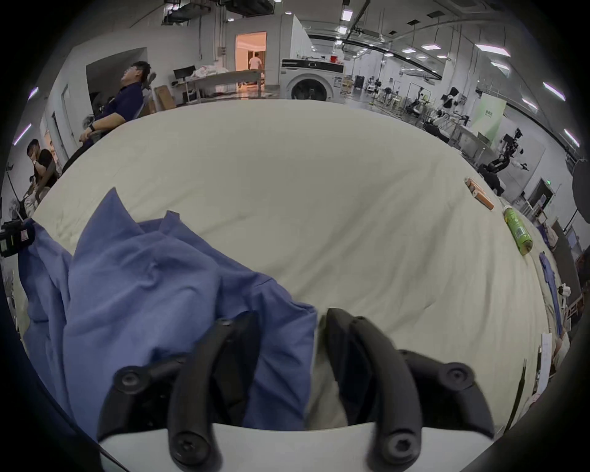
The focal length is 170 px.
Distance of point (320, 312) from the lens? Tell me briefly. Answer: It's 4.2 inches away.
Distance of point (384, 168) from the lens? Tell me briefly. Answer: It's 9.3 inches away.
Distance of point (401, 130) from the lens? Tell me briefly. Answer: It's 17.7 inches away.
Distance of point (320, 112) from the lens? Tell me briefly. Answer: It's 17.1 inches away.
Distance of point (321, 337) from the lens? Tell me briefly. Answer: It's 4.1 inches away.
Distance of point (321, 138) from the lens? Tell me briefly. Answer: It's 11.3 inches away.
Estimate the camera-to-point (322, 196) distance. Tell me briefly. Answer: Point (322, 196) sits about 7.1 inches away.
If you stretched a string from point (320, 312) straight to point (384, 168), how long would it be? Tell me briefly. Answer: Approximately 9.3 inches.
